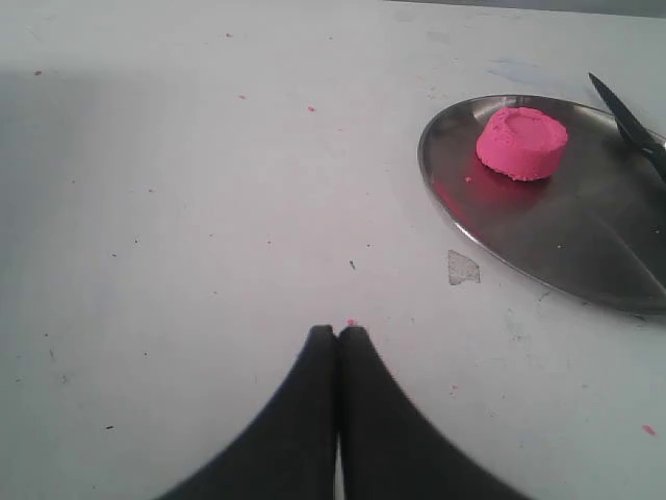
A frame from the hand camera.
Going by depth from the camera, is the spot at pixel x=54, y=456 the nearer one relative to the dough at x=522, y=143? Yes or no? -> yes
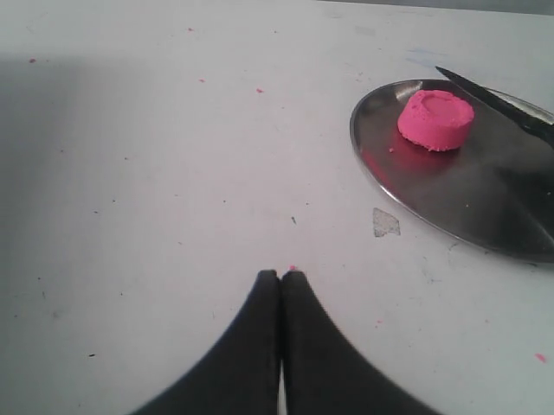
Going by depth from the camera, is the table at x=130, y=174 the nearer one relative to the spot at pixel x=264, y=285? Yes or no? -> no
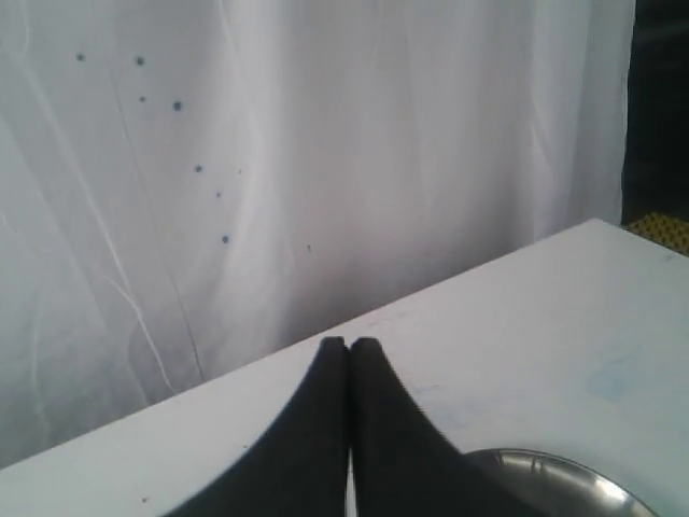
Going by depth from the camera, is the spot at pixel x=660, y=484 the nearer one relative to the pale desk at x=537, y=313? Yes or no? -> yes
